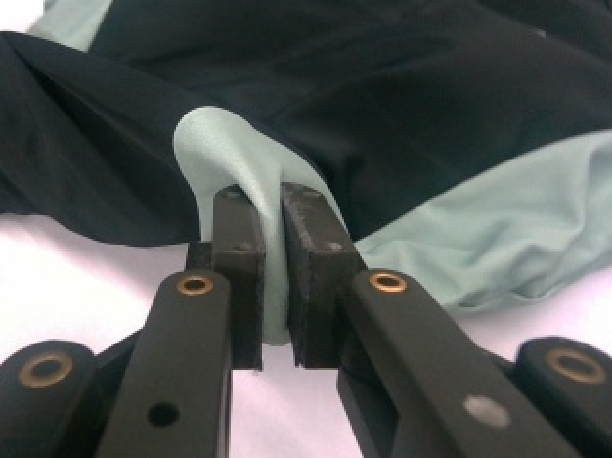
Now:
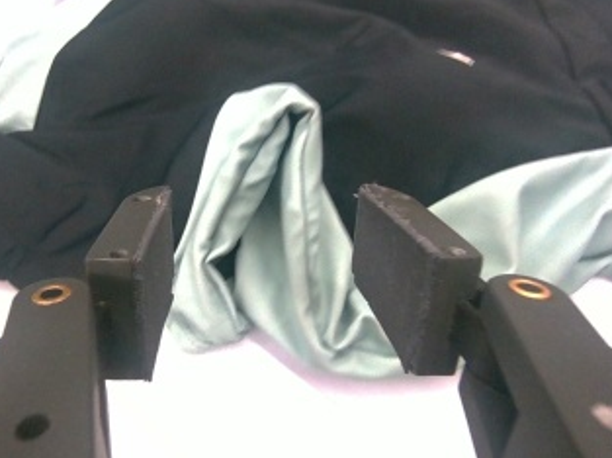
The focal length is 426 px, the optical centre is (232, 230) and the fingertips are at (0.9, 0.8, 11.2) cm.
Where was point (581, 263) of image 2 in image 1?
out of view
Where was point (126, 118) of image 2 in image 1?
[182, 65]
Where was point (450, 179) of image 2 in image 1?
[521, 141]
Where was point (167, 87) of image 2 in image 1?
[228, 38]
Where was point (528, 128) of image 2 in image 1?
[597, 99]
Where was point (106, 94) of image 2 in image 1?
[165, 39]
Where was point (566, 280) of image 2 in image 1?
out of view
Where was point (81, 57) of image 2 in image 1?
out of view
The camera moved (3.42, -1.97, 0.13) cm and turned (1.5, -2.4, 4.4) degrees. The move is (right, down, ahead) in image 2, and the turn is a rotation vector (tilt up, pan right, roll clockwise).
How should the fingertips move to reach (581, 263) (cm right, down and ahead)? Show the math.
In image 1: out of view, so can't triangulate
Estimated depth ~ 15.5 cm
Right of the camera ~ 12.9 cm
Down from the camera ~ 1.2 cm
Offset = (right, down, depth) - fingertips = (12.9, 1.2, 15.5) - (0.9, 0.8, 11.2) = (12.0, 0.4, 4.3) cm
If I closed now, would that point be between the fingertips? no
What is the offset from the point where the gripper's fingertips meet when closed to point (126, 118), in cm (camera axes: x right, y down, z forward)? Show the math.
In image 1: (182, 65)
Lens distortion: small
Without the rotation = (182, 65) rotated by (-1.5, 2.4, -4.4) degrees = (188, 82)
Shift in x = 188 - 126 = 62 px
Pixels from centre = 188 - 232 = -44 px
Depth = (focal length * move right - pixels from centre * move ahead) / shift = (426 * 3.42 - (-44) * 0.13) / 62 = (1456.92 - (-5.72)) / 62 = 1462.64 / 62 = 23.6 cm
Right of the camera = (x - centre x) * depth / focal length = (126 - 232) * 23.6 / 426 = -5.9 cm
Down from the camera = (y - centre y) * depth / focal length = (118 - 230) * 23.6 / 426 = -6.2 cm
Offset = (right, down, depth) - fingertips = (-5.9, -6.2, 23.6) - (0.9, 0.8, 11.2) = (-6.8, -7.0, 12.4) cm
If I closed now, would that point be between the fingertips? no
